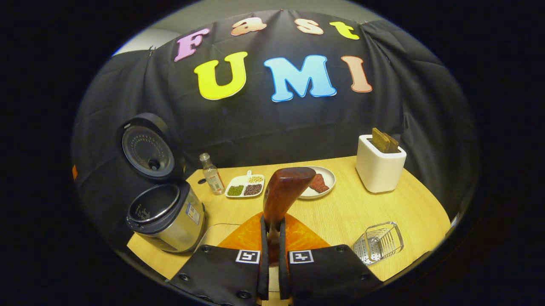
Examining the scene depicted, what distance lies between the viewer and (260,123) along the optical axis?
2.452ft

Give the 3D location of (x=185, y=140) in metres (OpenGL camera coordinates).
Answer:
(-0.579, 0.111, -0.755)

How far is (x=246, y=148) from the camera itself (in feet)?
2.611

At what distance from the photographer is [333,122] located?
0.745 m

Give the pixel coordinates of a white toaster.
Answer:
(380,168)

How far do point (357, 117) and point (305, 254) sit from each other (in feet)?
2.988

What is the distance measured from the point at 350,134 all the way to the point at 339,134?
0.264ft

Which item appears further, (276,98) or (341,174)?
(276,98)

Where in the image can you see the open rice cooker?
(164,212)

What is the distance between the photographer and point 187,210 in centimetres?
27.2

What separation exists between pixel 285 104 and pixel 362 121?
20.18 inches

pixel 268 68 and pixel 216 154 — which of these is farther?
pixel 216 154

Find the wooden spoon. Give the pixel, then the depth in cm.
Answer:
(283, 193), 9.3 cm

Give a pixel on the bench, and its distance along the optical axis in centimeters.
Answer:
[340, 212], 34.8 centimeters

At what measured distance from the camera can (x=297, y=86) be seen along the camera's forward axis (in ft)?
2.214

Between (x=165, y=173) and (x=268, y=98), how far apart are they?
25.09 inches

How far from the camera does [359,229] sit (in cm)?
26.6

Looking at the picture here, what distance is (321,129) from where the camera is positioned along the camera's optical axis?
760mm

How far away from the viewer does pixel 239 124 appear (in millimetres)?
743

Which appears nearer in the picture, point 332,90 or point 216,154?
point 332,90

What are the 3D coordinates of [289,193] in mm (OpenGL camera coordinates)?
(11, -30, -93)
